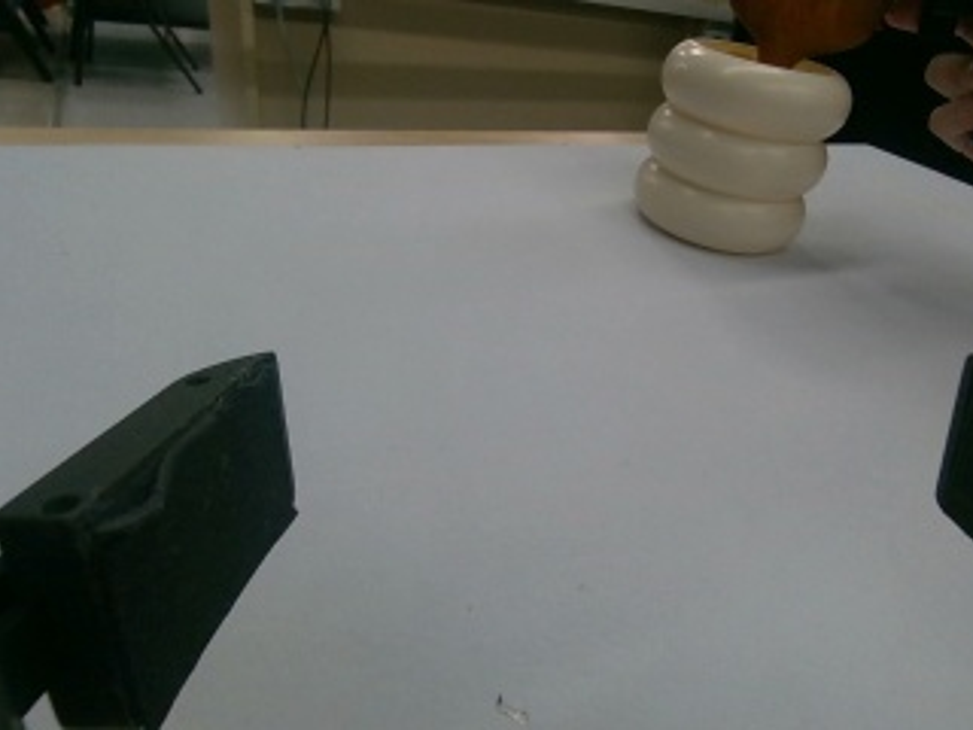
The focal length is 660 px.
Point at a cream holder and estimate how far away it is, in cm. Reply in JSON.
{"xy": [743, 123], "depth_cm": 33.9}
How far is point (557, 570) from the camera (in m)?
0.176
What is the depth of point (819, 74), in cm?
34.5
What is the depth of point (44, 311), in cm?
22.9
